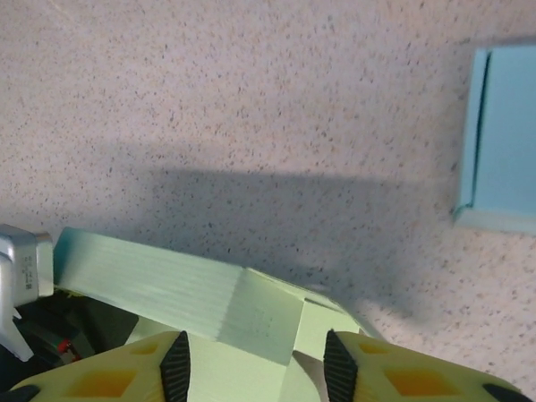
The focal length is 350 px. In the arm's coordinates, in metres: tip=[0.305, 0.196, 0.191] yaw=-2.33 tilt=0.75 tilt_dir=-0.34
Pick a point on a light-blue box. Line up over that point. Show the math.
Light-blue box: pixel (497, 181)
Going straight down, the gripper lands at: (340, 315)
Gap right in the picture ≈ 0.097 m
Gap up in the picture ≈ 0.075 m
Picture right, in the arm's axes = (cos(yaw), sin(yaw)) = (cos(-2.33), sin(-2.33)) = (-0.688, -0.725)
Picture up, in the arm's axes = (-sin(yaw), cos(yaw)) = (0.725, -0.688)
Move = gap right × picture right + gap up × picture up = 0.097 × (-0.688, -0.725) + 0.075 × (0.725, -0.688) = (-0.012, -0.122) m
Goal = tip + move = (0.305, 0.196) + (-0.012, -0.122) = (0.293, 0.074) m
Length of the move = √((-0.012)² + (-0.122)²) = 0.123 m
Lined up before moving (within 0.02 m)? 0.123 ≥ 0.02, so no
